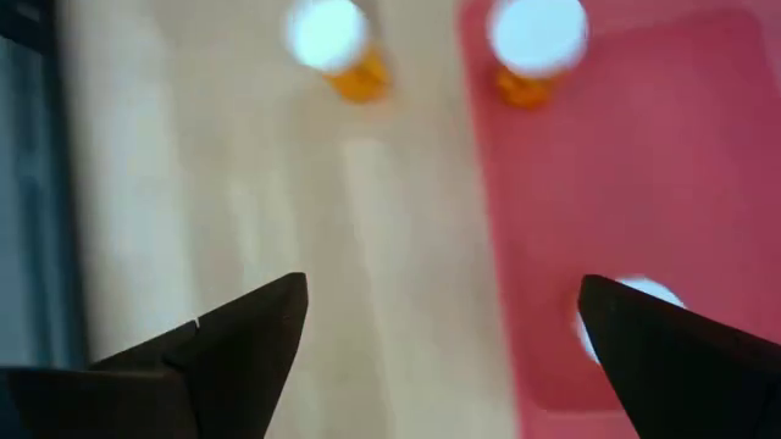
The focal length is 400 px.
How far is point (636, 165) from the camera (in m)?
0.245
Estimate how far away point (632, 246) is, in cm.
24.1
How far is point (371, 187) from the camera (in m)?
0.283
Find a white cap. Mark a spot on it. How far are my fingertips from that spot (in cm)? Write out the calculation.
Where the fingertips would meet: at (430, 292), depth ≈ 11.0 cm
White cap: at (538, 28), depth ≈ 19.9 cm
Forward = object depth - fingertip depth = 19.9 - 11.0 = 8.9 cm
Right of the fingertips ≈ 6.4 cm
Down from the fingertips ≈ -11.8 cm
Straight-line distance = √(forward² + right² + down²) = √(8.9² + 6.4² + (-11.8)²) = 16.1 cm
